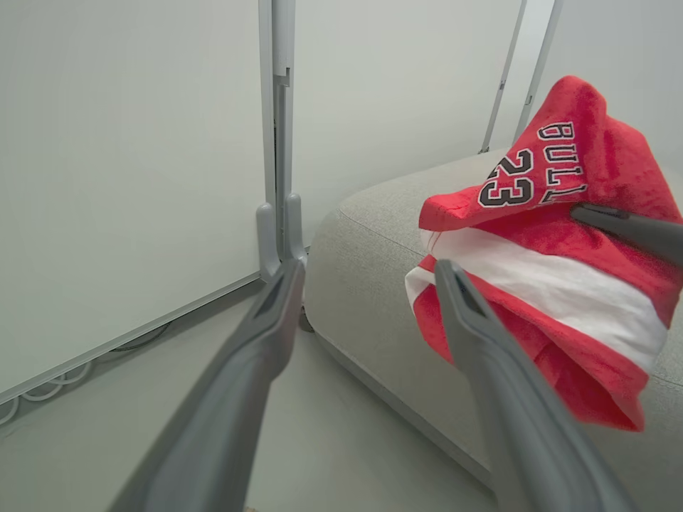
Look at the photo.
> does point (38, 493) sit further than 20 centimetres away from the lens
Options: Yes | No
Yes
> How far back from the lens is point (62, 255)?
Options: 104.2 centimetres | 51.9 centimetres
51.9 centimetres
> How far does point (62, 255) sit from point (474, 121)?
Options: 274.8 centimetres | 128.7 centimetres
128.7 centimetres
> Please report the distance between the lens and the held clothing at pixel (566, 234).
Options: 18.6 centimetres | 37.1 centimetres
18.6 centimetres
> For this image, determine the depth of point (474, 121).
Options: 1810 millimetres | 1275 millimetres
1275 millimetres
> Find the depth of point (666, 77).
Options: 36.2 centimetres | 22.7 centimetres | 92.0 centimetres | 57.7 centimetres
92.0 centimetres
